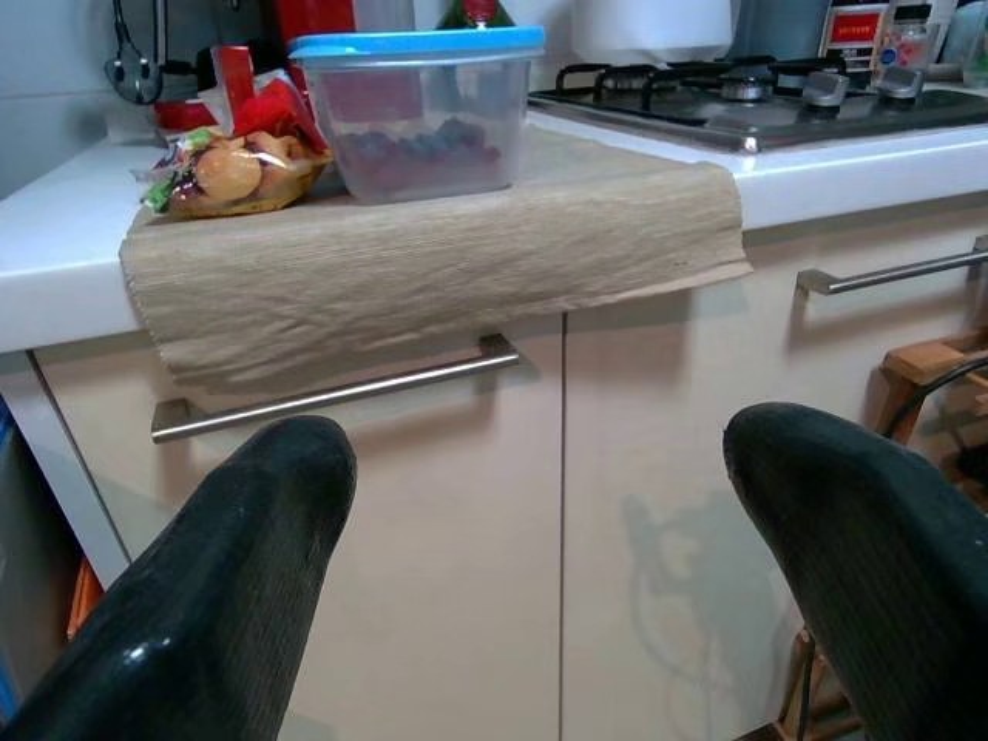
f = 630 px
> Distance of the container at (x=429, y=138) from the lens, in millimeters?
336 millimeters
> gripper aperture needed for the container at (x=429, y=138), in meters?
0.110 meters
